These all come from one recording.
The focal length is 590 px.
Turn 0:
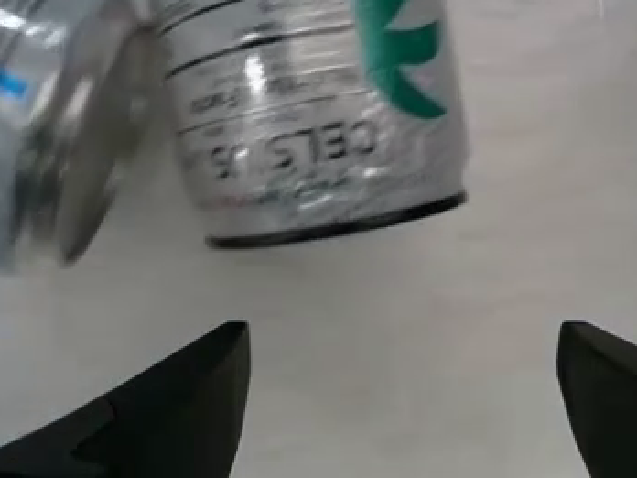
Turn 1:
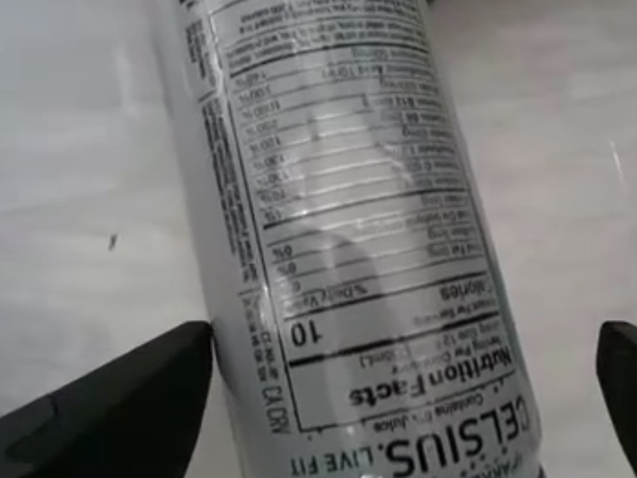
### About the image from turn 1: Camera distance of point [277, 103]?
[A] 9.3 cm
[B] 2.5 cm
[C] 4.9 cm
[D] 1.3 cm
[A]

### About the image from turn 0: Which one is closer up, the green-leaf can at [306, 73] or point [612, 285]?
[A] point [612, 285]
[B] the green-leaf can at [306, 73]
[B]

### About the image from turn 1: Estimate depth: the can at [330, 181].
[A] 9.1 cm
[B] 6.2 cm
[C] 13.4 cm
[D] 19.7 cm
[A]

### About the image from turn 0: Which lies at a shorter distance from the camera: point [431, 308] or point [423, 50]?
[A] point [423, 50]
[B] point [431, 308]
[A]

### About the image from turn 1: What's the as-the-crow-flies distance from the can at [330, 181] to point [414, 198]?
1.3 cm.

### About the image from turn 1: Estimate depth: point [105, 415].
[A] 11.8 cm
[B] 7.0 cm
[B]

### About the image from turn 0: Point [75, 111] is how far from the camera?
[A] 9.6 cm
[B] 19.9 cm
[A]

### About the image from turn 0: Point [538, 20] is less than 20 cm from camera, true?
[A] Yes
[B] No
[A]

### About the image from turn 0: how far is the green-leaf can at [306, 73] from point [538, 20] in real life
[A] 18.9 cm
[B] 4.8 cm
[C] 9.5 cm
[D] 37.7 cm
[C]

